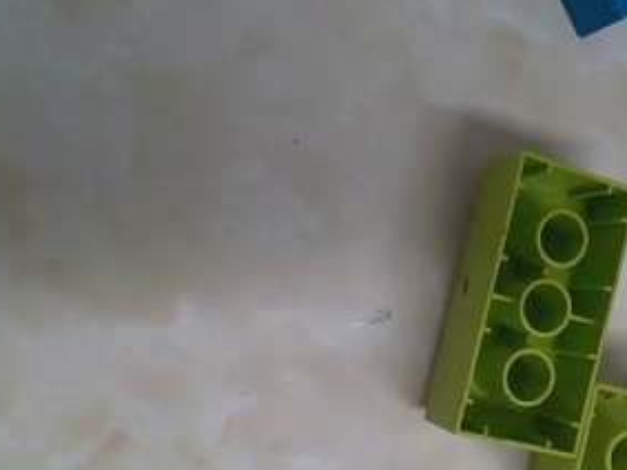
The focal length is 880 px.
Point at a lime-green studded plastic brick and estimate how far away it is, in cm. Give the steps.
Pixel: (535, 284)
Edges: (499, 440), (563, 166)
Size in the image = √((563 − 499)² + (440 − 166)²) = 281 px
Physical size ≈ 6.3 cm
Depth = focal length × physical size ÷ size in the image = 880 × 6.3 ÷ 281 = 19.7 cm
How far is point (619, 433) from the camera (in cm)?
20.6
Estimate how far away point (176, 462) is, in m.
0.192
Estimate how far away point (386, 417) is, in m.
0.208
